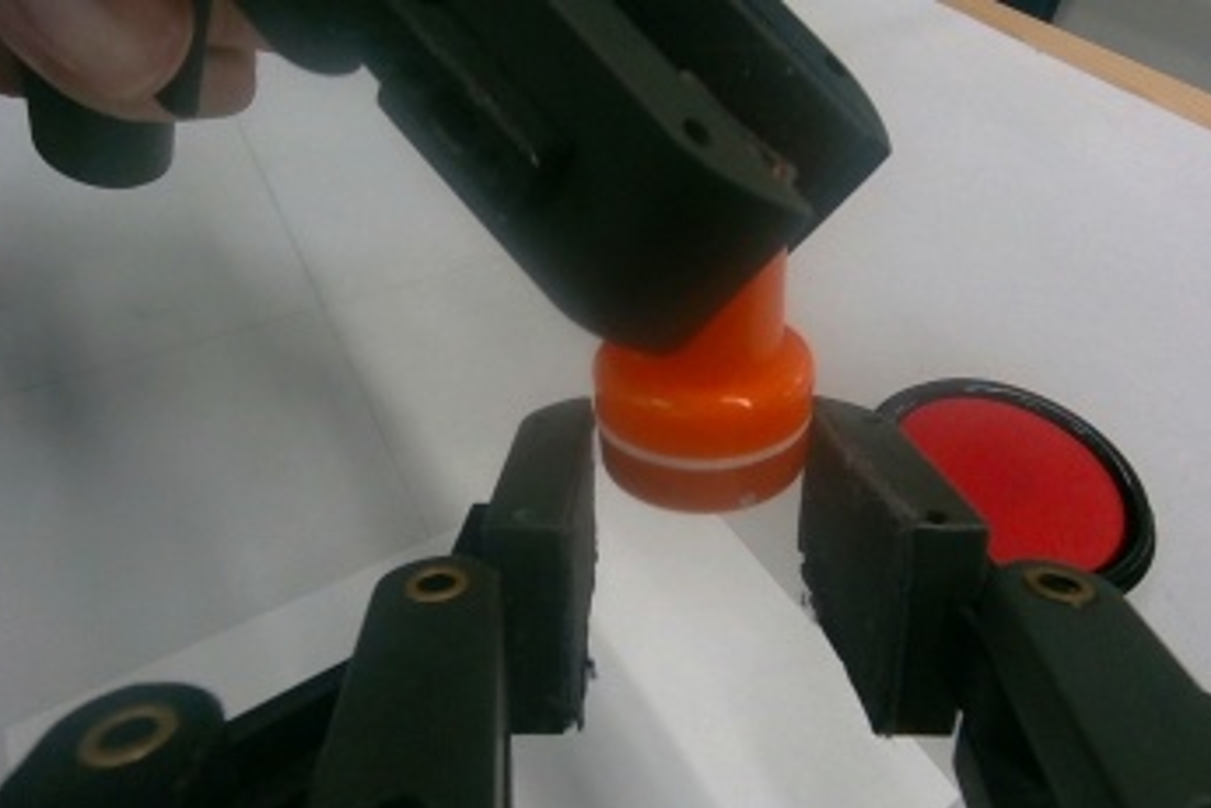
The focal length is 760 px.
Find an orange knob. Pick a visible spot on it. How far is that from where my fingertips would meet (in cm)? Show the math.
Where the fingertips would meet: pixel (692, 463), depth ~ 11.2 cm
Orange knob: pixel (701, 407), depth ~ 7.2 cm
Ahead = object depth - fingertip depth = 7.2 - 11.2 = -4.0 cm
Right of the fingertips ~ -0.2 cm
Down from the fingertips ~ -0.8 cm
Distance = sqrt(ahead**2 + right**2 + down**2) = sqrt((-4.0)**2 + (-0.2)**2 + (-0.8)**2) = 4.1 cm
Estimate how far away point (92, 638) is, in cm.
15.6
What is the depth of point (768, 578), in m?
0.174
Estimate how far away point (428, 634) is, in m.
0.062
